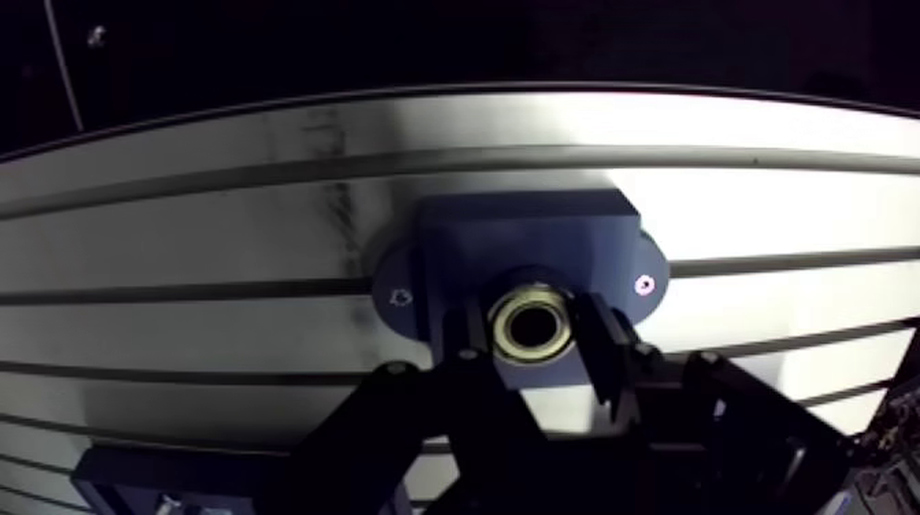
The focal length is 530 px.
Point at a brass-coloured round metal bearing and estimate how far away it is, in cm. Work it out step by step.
Location: (529, 315)
Opposite edges: (493, 332), (567, 317)
Span in the image = sqrt((567 - 493)^2 + (332 - 317)^2) = 76 px
Actual span ≈ 2.6 cm
Distance from the camera = focal length * actual span / span in the image = 530 * 2.6 / 76 = 18.1 cm
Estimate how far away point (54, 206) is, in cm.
19.7
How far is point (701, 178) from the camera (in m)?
0.186
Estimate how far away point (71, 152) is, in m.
0.179
